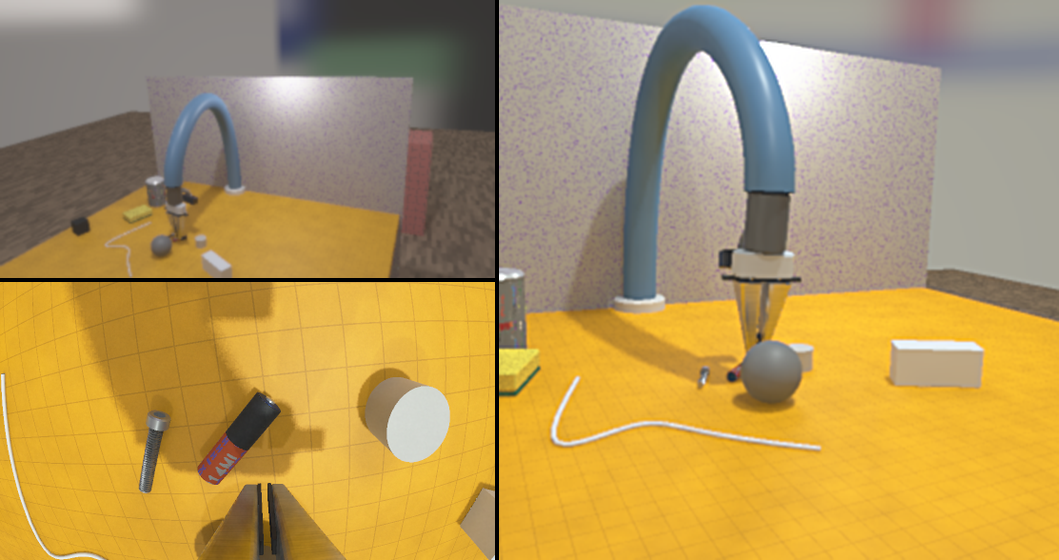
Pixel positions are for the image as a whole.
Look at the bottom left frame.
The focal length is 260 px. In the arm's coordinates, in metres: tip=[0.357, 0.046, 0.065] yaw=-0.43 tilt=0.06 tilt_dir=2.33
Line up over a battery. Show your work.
Battery: pixel (238, 438)
Going straight down, the gripper lands at: (264, 468)
Offset right in the picture ~ -0.011 m
Offset up in the picture ~ 0.022 m
Picture right, in the arm's axes = (cos(yaw), sin(yaw)) = (cos(-0.43), sin(-0.43)) = (0.909, -0.417)
Picture up, in the arm's axes = (-sin(yaw), cos(yaw)) = (0.417, 0.909)
Move = offset right * picture right + offset up * picture up = -0.011 * (0.909, -0.417) + 0.022 * (0.417, 0.909) = (-0.001, 0.025) m
New position = tip + move = (0.357, 0.046) + (-0.001, 0.025) = (0.356, 0.071) m
Length of the move = sqrt((-0.001)**2 + 0.025**2) = 0.025 m
Lined up before the move (within 0.02 m)? 0.025 >= 0.02, so no
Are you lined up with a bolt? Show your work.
Bolt: pixel (152, 447)
Going straight down, the gripper lands at: (264, 468)
Offset right in the picture ~ -0.057 m
Offset up in the picture ~ 0.014 m
Picture right, in the arm's axes = (cos(yaw), sin(yaw)) = (cos(-0.43), sin(-0.43)) = (0.909, -0.417)
Picture up, in the arm's axes = (-sin(yaw), cos(yaw)) = (0.417, 0.909)
Move = offset right * picture right + offset up * picture up = -0.057 * (0.909, -0.417) + 0.014 * (0.417, 0.909) = (-0.046, 0.036) m
New position = tip + move = (0.357, 0.046) + (-0.046, 0.036) = (0.311, 0.082) m
Length of the move = sqrt((-0.046)**2 + 0.036**2) = 0.058 m
Lined up (within 0.02 m)? 0.058 >= 0.02, so no
